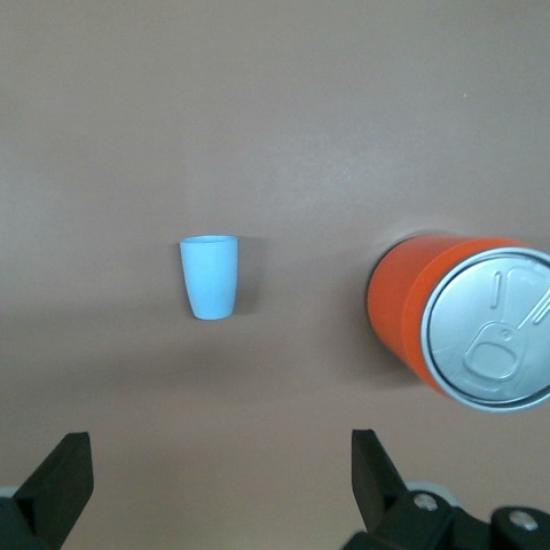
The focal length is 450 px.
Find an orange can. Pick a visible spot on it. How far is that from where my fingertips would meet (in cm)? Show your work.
Where the fingertips would meet: pixel (222, 438), depth: about 16.4 cm
Orange can: pixel (486, 315), depth: about 42.5 cm
Ahead = object depth - fingertip depth = 42.5 - 16.4 = 26.1 cm
Right of the fingertips: about 23.7 cm
Down from the fingertips: about -2.2 cm
Distance = sqrt(ahead^2 + right^2 + down^2) = sqrt(26.1^2 + 23.7^2 + (-2.2)^2) = 35.3 cm
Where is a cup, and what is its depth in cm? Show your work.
Location: (209, 254)
Opposite edges: (185, 277), (236, 277)
Size in the image = 236 - 185 = 51 px
True size: about 6.9 cm
Distance = focal length * true size / size in the image = 450 * 6.9 / 51 = 60.9 cm
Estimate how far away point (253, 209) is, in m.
0.619
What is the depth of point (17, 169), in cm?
62.3
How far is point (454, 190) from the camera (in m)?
0.605
